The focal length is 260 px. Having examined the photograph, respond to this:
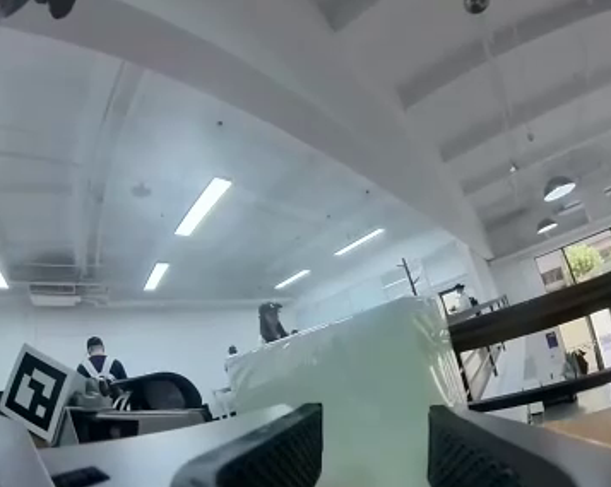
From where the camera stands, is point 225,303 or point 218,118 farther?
point 225,303

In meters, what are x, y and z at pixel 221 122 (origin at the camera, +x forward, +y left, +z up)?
(3.113, 1.041, 1.454)

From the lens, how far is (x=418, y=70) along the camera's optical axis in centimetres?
279.0

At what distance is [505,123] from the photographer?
335.3 cm

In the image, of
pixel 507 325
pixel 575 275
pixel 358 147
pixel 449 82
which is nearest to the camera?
pixel 507 325

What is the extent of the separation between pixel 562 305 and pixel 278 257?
6898 mm

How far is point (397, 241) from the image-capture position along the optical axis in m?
5.925

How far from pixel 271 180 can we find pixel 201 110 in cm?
169.0

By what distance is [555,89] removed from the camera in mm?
2694

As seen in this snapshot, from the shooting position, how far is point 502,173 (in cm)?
447.6

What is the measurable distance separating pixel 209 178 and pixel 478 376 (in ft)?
14.099

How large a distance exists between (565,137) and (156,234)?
830.8 centimetres

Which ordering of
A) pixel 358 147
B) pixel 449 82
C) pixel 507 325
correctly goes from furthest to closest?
pixel 449 82 > pixel 358 147 > pixel 507 325

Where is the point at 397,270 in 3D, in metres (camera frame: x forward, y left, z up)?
(5.862, -2.177, -0.631)

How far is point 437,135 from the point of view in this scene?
12.570ft

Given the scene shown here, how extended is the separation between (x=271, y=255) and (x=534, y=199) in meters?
7.465

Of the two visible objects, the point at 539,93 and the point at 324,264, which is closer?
the point at 539,93

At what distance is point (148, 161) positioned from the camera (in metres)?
3.350

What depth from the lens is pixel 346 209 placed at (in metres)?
5.630

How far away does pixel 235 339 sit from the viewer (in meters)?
6.901

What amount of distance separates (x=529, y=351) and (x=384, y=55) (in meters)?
8.069

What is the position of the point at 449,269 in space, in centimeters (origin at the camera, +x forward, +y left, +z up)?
(552.8, -340.8, -55.9)

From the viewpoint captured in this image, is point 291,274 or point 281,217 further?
point 291,274
